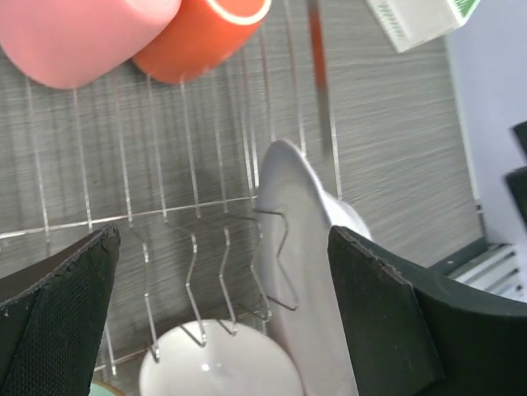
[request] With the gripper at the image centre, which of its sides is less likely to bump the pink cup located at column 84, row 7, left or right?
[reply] right
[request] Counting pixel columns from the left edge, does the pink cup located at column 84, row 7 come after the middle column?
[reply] no
